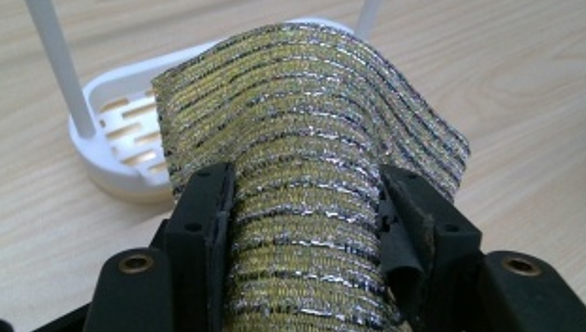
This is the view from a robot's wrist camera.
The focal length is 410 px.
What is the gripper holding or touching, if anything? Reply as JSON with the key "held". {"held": "a shiny gold and silver piece of fabric"}
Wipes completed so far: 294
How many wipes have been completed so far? So far, 294 wipes have been completed.
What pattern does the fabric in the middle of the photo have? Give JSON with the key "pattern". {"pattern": "stripes"}
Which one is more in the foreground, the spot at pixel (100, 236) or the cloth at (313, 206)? cloth at (313, 206)
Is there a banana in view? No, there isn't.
